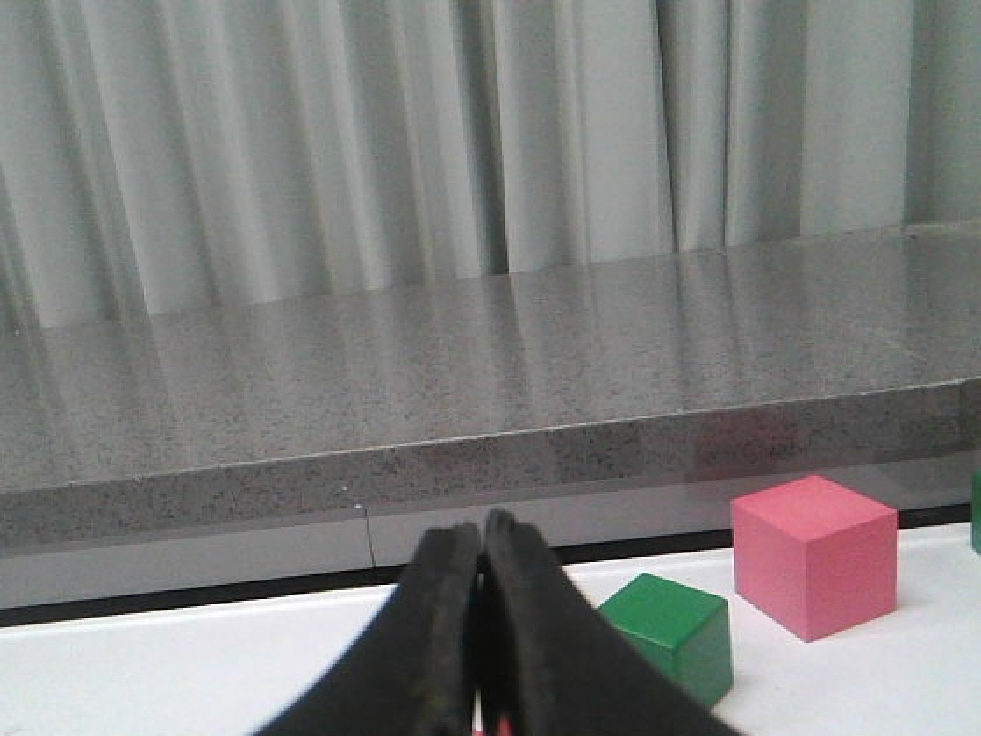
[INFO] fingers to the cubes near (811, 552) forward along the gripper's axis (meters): 0.29
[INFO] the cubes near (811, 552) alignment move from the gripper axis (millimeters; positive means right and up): 174, -163
